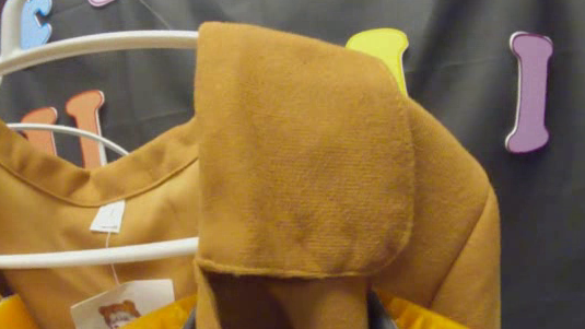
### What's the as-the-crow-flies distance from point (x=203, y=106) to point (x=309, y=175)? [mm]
38

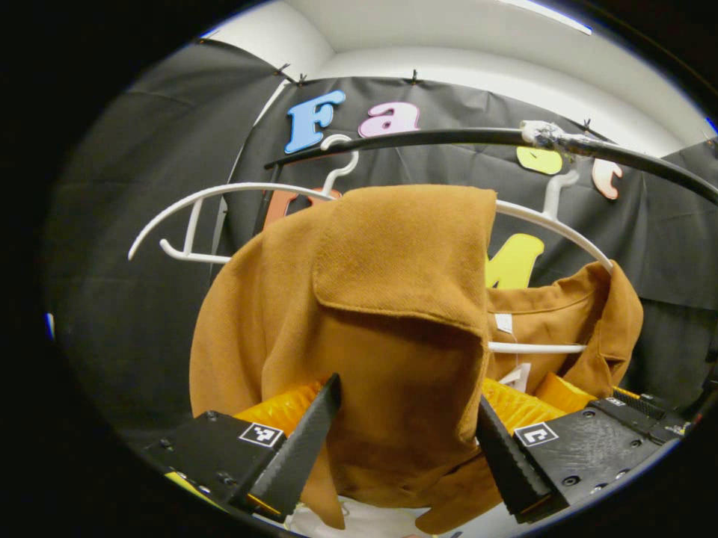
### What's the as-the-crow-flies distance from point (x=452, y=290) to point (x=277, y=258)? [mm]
78

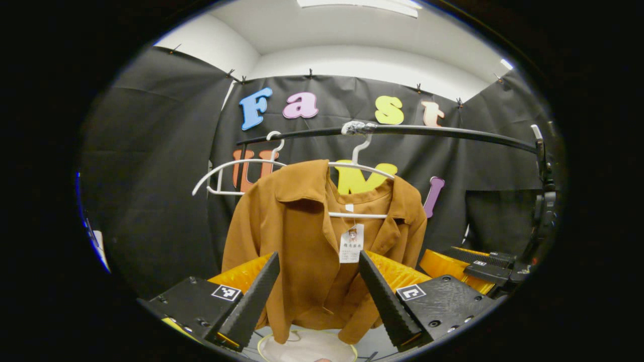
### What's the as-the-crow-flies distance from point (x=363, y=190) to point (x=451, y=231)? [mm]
604

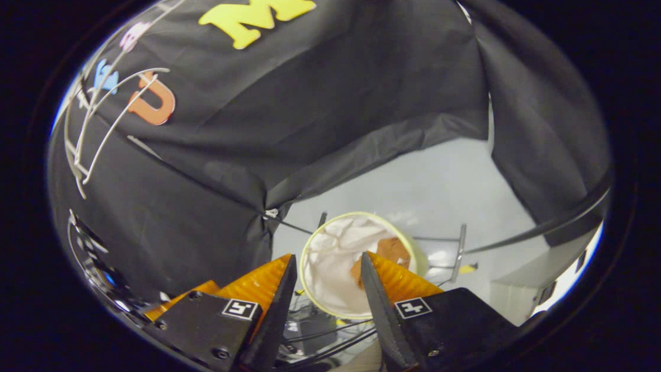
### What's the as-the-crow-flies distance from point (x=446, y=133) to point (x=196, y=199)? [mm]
1345

